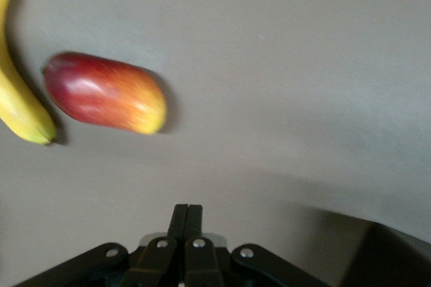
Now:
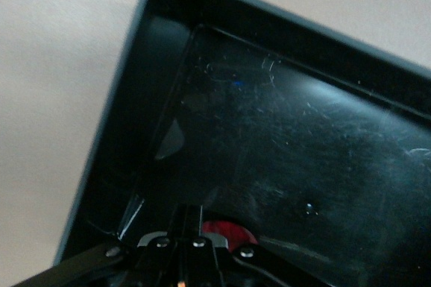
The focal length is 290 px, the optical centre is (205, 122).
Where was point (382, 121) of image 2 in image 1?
out of view
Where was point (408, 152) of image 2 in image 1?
out of view
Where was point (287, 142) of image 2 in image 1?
out of view
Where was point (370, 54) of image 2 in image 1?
out of view
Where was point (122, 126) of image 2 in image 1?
out of view
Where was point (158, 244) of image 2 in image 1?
on the gripper
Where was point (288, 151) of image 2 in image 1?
out of view
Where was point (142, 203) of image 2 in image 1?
out of view
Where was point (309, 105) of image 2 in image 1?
out of view
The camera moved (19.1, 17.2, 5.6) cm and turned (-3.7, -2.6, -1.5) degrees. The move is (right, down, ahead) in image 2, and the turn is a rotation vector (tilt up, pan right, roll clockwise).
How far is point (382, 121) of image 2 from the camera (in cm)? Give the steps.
Same point in image 1: out of view, so can't triangulate
Estimated depth ≈ 22.9 cm
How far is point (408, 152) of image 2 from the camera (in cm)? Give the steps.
Same point in image 1: out of view, so can't triangulate
Estimated depth ≈ 23.0 cm
